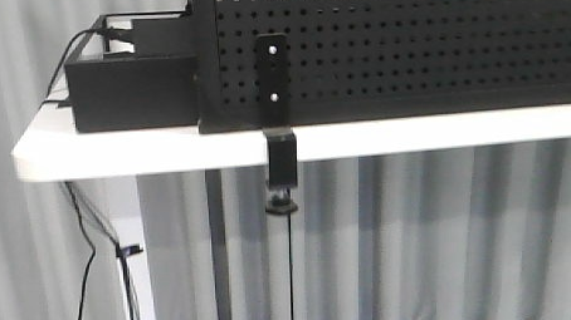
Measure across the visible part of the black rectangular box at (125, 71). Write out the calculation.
Real span ~ 12.8 cm
Endpoints: (66, 75), (195, 67)
Span in pixels = sqrt((195 - 66)**2 + (75 - 67)**2) = 129 px
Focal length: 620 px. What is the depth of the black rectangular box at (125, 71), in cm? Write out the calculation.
Distance from the camera = focal length * real span / span in pixels = 620 * 12.8 / 129 = 61.5 cm
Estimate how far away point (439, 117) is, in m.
0.662
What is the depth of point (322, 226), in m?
1.500
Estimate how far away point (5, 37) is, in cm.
123.9
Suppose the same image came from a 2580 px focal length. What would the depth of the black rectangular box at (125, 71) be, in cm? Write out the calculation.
Distance from the camera = focal length * real span / span in pixels = 2580 * 12.8 / 129 = 256.0 cm
